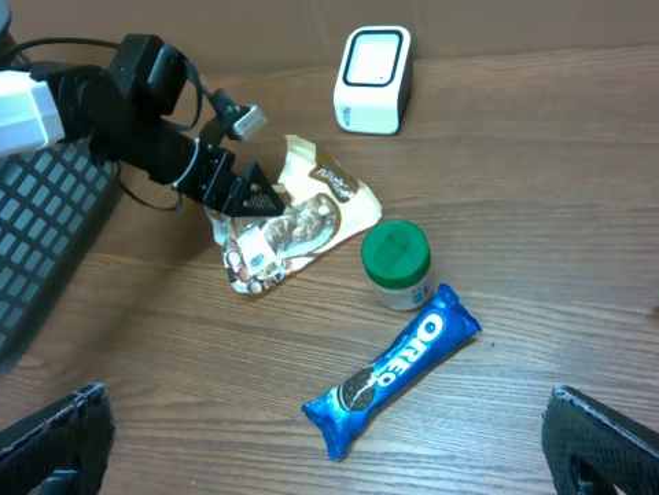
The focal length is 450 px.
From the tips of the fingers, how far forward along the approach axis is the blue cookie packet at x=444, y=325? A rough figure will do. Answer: 0.28 meters
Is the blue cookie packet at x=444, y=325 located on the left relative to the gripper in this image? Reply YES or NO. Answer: NO
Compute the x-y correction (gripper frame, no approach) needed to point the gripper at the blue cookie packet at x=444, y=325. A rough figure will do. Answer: 0.11 meters to the right, 0.18 meters down
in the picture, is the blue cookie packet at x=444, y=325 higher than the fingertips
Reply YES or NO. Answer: YES
